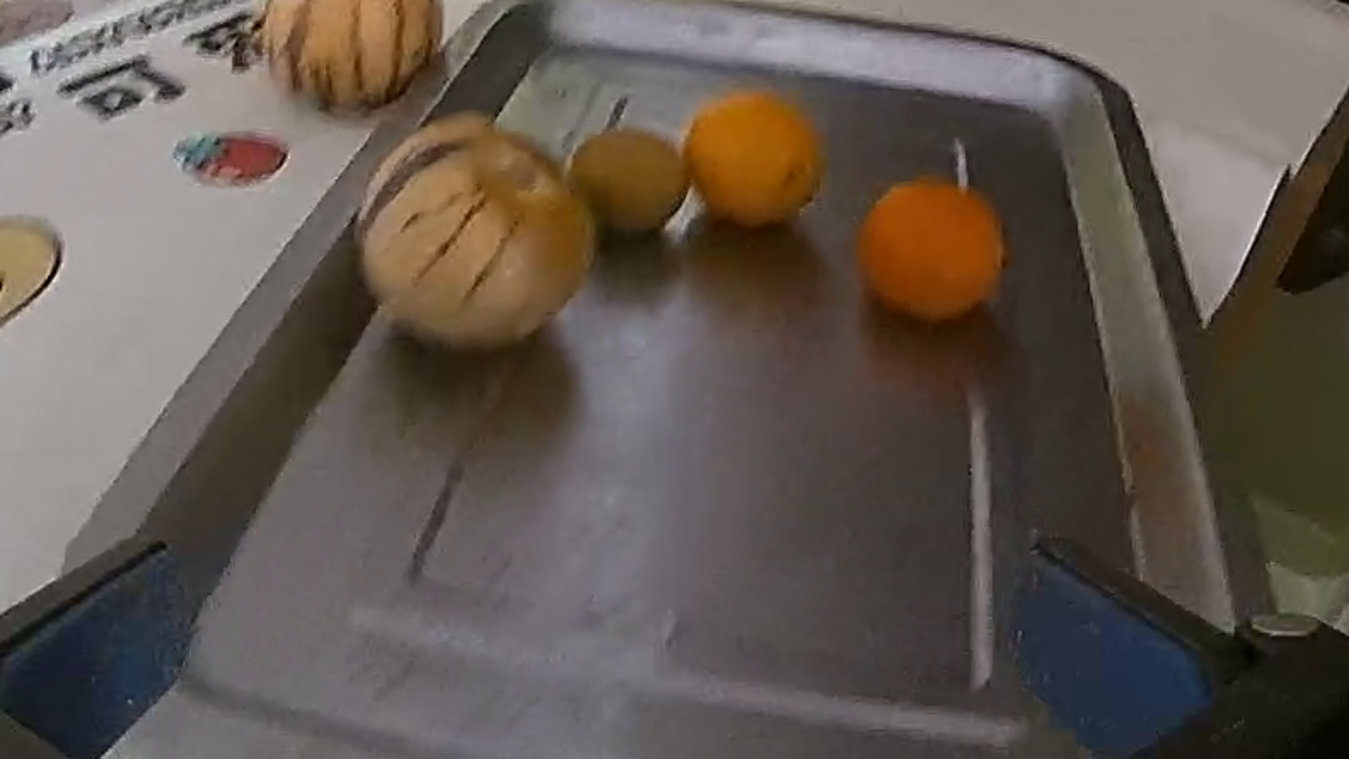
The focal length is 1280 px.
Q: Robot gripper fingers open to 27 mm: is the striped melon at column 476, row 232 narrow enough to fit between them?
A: No
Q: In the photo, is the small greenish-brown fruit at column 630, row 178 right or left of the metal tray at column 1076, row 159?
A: Left
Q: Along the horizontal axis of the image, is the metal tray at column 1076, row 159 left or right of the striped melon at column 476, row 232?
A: Right
